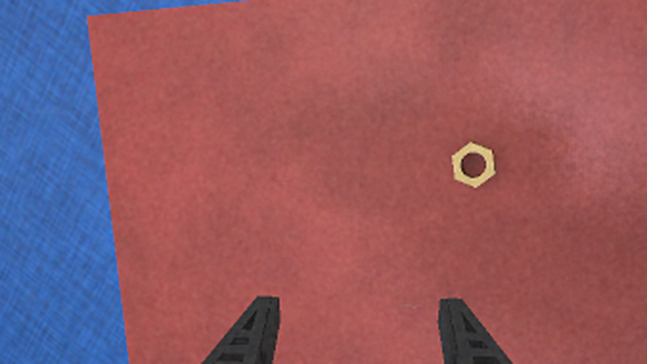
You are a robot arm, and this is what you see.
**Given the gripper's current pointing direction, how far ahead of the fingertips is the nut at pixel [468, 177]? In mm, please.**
The nut at pixel [468, 177] lies ahead of the gripper tips, along the gripper axis, by 235 millimetres.

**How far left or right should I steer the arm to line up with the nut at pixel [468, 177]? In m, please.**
The lateral offset of the nut at pixel [468, 177] from the gripper fingertips is 0.069 metres right.

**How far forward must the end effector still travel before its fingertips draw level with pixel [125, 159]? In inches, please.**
Counting only the direction the gripper points, pixel [125, 159] is ahead of the jaw tips by 12.5 inches.

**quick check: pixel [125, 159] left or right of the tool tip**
From the hand's current position, pixel [125, 159] is to the left.

